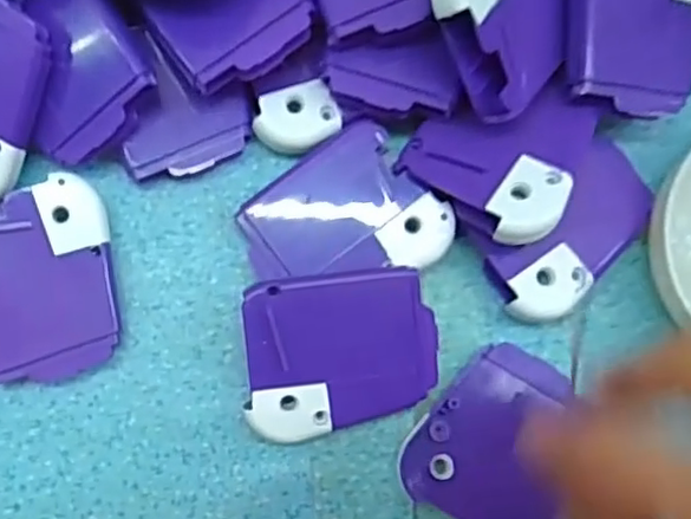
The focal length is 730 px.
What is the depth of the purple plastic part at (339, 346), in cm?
23.2
